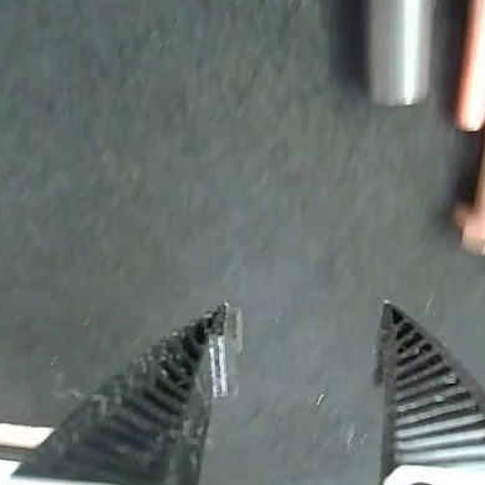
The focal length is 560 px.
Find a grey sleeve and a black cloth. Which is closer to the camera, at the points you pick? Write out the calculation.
Grey sleeve: pixel (399, 27), depth ≈ 14.4 cm
Black cloth: pixel (60, 126), depth ≈ 17.7 cm
Compare the depths: 14.4 < 17.7
Answer: grey sleeve
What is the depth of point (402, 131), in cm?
17.2
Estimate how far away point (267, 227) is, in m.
0.19
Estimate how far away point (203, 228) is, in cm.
19.2
